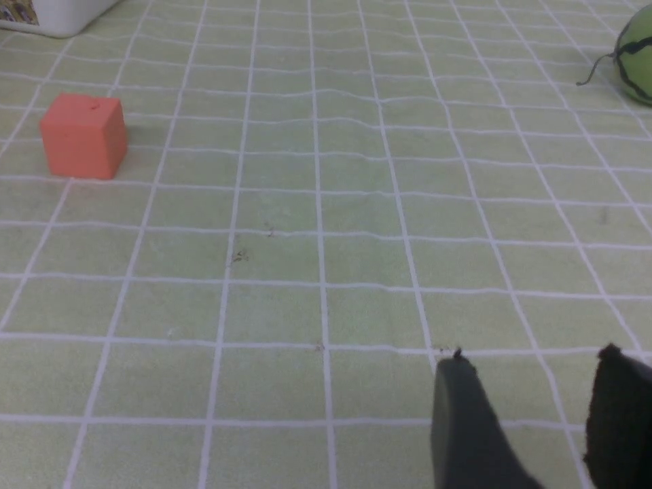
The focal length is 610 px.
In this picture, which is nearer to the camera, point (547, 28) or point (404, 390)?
point (404, 390)

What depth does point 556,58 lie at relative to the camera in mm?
518

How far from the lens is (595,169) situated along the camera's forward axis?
1.281ft

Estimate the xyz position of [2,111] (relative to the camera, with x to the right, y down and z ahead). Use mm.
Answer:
(-215, -88, 403)

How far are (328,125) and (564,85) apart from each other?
0.19 metres

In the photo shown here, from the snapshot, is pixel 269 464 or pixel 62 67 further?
pixel 62 67

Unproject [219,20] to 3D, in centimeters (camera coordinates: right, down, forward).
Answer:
(-9.5, -19.9, 54.8)

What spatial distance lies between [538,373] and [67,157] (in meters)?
0.27

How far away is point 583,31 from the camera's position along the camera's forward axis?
56.3cm

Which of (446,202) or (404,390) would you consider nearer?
(404,390)

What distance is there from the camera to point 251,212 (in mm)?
339

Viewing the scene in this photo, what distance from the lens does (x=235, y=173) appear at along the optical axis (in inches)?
14.49

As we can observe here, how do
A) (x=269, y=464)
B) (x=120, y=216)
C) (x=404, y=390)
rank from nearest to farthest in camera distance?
(x=269, y=464) → (x=404, y=390) → (x=120, y=216)

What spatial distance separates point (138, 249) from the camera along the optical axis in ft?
1.02

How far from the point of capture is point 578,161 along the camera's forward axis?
397mm

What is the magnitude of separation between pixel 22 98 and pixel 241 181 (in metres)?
0.18

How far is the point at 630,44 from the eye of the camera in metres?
0.44

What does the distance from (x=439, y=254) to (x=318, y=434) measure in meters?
0.12

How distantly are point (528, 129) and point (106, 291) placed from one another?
0.965ft

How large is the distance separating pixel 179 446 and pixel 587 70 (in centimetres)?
43.4

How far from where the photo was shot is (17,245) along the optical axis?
306 millimetres

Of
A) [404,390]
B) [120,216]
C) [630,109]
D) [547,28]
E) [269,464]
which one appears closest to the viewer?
[269,464]

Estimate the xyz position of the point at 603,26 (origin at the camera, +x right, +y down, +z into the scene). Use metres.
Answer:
(0.250, -0.197, 0.577)
